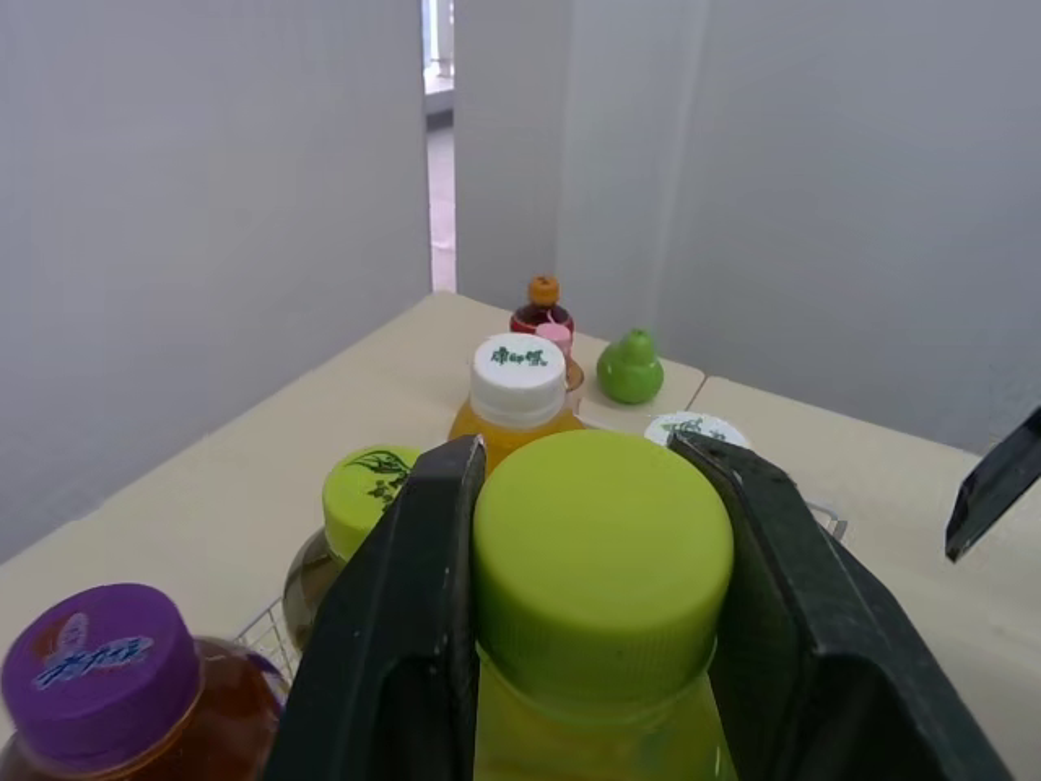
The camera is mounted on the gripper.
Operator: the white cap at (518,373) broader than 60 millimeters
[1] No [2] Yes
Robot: 1
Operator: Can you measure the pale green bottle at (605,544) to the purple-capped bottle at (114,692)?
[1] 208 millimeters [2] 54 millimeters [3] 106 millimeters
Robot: 3
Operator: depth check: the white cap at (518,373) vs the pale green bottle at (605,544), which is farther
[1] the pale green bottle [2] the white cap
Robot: 2
